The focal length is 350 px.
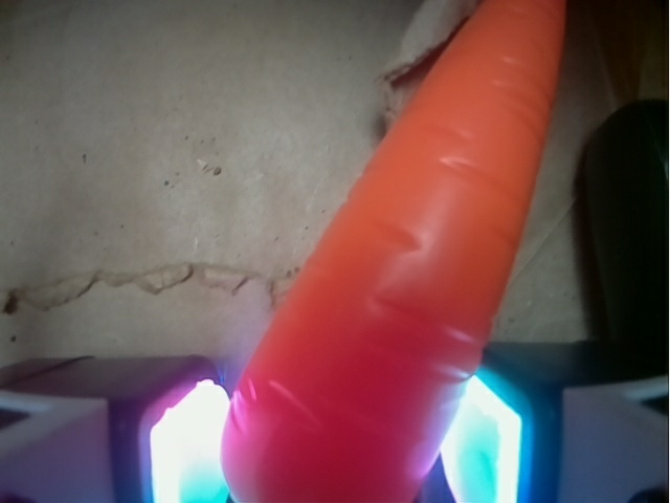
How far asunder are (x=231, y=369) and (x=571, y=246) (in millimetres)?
72

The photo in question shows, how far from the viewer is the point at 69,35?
0.062 meters

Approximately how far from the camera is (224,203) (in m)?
0.063

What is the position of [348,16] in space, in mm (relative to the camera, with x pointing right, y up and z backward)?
(6, 48, -66)

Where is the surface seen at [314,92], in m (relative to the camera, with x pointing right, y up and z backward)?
(-0.001, 0.031, -0.065)

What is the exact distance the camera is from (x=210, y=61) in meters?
0.064

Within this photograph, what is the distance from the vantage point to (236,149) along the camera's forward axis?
6.3cm

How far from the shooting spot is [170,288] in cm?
6.1

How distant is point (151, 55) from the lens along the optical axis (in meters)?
0.063

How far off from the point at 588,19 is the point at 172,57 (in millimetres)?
93

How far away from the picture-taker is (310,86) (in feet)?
0.213

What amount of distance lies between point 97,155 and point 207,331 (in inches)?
1.50

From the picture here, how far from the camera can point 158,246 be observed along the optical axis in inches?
2.42

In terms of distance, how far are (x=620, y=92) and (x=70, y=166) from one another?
117mm

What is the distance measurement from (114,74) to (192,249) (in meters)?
0.037

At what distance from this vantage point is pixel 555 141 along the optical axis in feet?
0.228

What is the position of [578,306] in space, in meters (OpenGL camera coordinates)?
(0.054, -0.010, -0.068)
